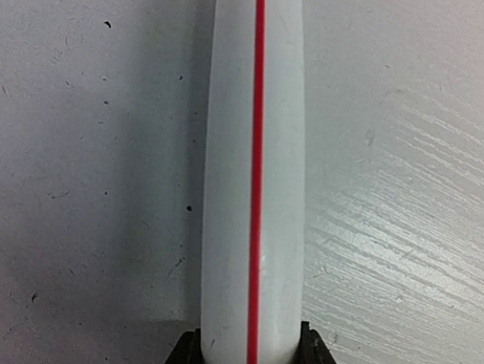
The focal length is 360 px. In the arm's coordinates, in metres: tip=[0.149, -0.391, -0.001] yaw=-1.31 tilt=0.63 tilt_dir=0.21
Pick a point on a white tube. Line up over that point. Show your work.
White tube: pixel (227, 205)
Spot straight below the gripper: (253, 341)
Gap right in the picture: about -0.007 m
Gap up in the picture: about 0.039 m
Picture right, in the arm's axes = (cos(yaw), sin(yaw)) = (cos(-1.31), sin(-1.31)) = (0.258, -0.966)
Picture up, in the arm's axes = (-sin(yaw), cos(yaw)) = (0.966, 0.258)
Move = gap right * picture right + gap up * picture up = -0.007 * (0.258, -0.966) + 0.039 * (0.966, 0.258) = (0.036, 0.017) m
Goal = tip + move = (0.149, -0.391) + (0.036, 0.017) = (0.185, -0.374) m
Distance to move = sqrt(0.036^2 + 0.017^2) = 0.040 m
Lined up to begin with (within 0.02 m)? 0.040 >= 0.02, so no
